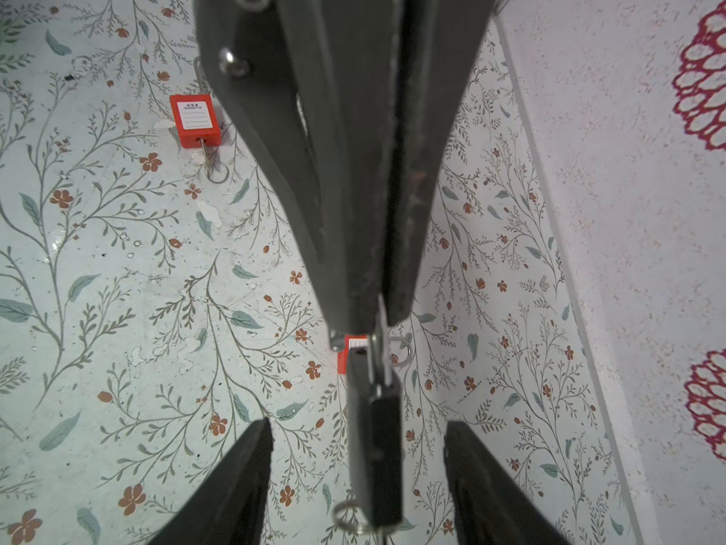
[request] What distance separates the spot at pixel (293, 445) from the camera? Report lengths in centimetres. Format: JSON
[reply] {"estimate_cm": 29.7}
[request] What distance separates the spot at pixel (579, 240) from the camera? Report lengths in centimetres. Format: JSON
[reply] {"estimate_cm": 52.7}
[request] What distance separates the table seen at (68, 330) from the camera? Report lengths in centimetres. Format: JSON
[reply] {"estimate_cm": 25.0}
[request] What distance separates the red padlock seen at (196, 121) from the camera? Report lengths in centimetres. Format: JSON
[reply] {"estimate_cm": 30.6}
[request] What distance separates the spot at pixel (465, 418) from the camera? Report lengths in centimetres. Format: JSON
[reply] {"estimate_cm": 37.6}
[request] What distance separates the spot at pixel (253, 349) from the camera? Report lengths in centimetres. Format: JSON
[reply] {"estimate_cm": 30.1}
